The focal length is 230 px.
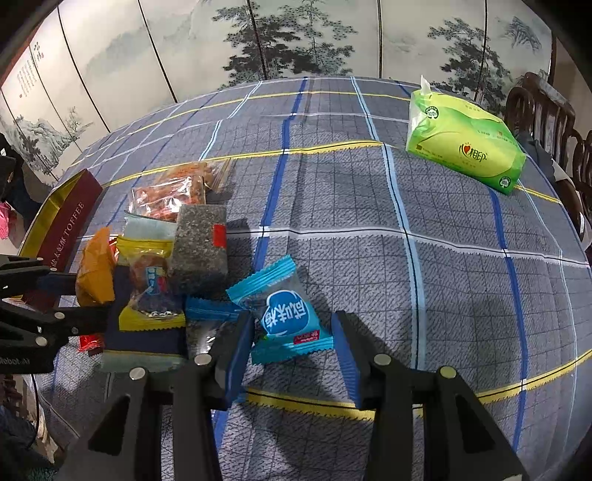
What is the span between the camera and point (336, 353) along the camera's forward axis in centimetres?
10.4

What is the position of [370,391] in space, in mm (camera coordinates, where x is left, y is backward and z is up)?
(-26, -63, -46)

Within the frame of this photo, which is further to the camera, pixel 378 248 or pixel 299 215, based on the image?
pixel 299 215

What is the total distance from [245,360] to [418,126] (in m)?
0.237

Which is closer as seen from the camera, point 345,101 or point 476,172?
point 476,172

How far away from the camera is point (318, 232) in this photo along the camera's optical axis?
0.522 feet

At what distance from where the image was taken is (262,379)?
11.2cm

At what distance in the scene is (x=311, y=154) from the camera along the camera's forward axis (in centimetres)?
21.6

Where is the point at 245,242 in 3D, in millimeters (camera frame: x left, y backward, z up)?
(34, -165, 10)

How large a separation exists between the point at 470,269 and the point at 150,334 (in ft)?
0.710

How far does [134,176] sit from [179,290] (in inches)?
10.12

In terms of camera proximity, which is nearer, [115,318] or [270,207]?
[115,318]

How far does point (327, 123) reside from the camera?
0.834ft

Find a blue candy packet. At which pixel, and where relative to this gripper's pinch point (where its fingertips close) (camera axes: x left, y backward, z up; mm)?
[284, 315], offset (5, 20, 7)

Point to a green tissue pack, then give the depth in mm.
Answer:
(461,144), 151 mm

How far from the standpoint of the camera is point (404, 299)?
0.125m

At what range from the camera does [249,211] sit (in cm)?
18.2

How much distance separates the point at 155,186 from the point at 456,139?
29.4 cm

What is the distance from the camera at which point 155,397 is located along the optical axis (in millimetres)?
60
